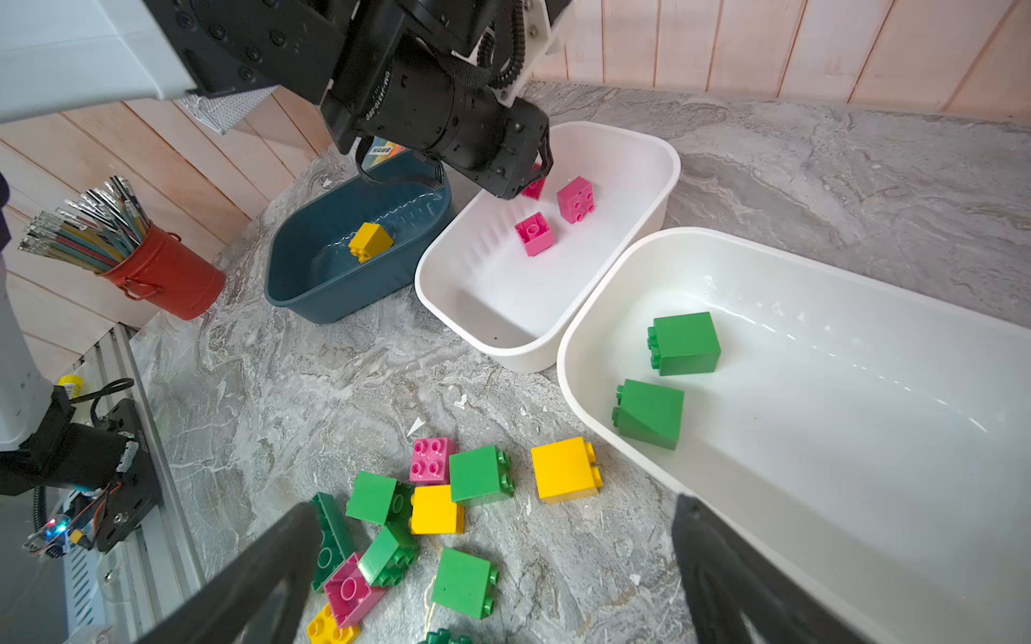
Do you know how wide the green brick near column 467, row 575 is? approximately 4.1 centimeters
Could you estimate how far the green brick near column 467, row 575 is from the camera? approximately 25.1 centimeters
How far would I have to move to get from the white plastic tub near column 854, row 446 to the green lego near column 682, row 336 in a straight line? approximately 11.4 centimeters
